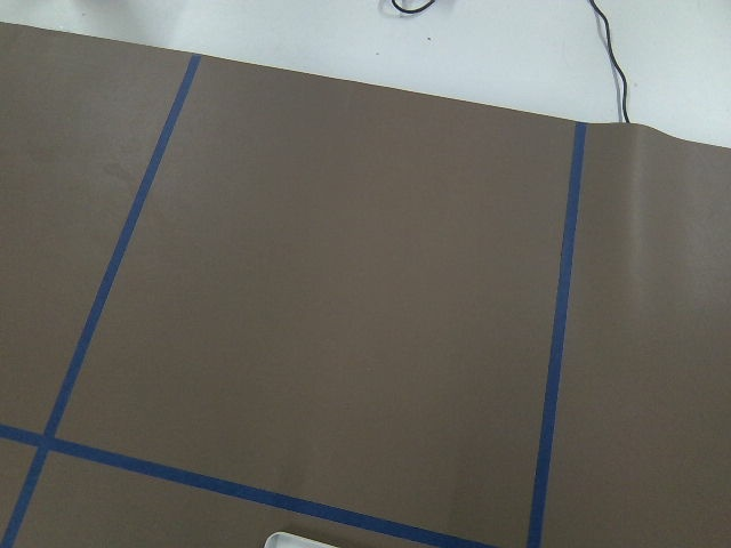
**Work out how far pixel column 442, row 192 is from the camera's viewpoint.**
501 millimeters.

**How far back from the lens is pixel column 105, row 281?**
480 millimeters.

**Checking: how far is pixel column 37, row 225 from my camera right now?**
499 millimeters.

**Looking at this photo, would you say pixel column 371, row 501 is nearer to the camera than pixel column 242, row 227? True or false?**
True.

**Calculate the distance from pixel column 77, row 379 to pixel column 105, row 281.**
89 millimeters.

